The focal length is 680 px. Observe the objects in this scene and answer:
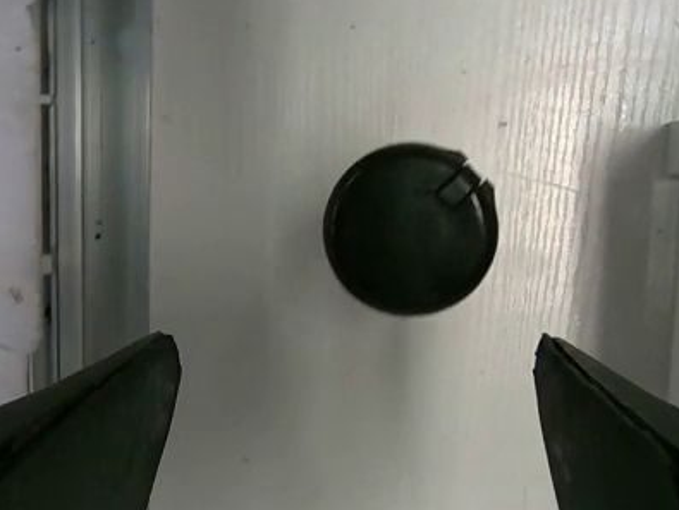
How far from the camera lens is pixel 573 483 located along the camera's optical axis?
0.118 metres

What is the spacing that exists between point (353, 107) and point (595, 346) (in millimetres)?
131

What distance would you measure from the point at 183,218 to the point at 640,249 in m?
0.176

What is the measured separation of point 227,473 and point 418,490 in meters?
0.079

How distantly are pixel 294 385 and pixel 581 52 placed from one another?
16.8cm

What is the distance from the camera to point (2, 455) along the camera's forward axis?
85 mm

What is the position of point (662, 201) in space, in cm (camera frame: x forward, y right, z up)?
(24.6, 12.2, 2.0)

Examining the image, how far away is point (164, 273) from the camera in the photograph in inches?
10.65

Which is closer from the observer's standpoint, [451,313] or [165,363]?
[165,363]

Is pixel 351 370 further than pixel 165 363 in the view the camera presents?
Yes

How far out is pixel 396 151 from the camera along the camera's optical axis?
15.4 cm

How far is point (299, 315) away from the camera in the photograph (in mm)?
266

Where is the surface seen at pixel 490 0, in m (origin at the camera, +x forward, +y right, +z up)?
(0.245, 0.055, 0.093)

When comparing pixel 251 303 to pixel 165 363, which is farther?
pixel 251 303

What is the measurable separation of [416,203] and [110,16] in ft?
0.571

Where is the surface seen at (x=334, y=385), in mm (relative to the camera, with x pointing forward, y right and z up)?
(268, -2, -52)

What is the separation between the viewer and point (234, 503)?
27.9 centimetres

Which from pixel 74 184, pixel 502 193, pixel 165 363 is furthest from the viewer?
pixel 74 184

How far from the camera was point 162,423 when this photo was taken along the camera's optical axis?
0.144 metres

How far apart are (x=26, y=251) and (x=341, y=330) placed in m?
0.127

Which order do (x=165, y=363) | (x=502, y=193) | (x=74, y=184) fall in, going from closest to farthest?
(x=165, y=363) → (x=502, y=193) → (x=74, y=184)

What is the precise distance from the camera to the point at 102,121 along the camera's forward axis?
272mm

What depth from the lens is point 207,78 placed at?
25.9 cm
